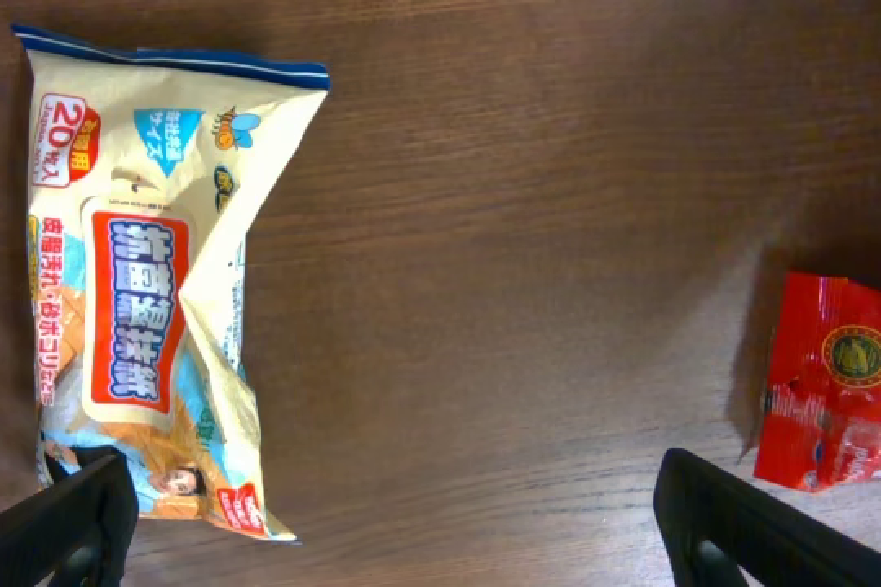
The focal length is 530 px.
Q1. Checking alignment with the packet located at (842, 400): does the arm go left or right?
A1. right

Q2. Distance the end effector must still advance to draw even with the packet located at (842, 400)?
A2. 14.2 cm

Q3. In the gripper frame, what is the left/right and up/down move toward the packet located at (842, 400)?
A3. right by 22.2 cm / down by 9.1 cm

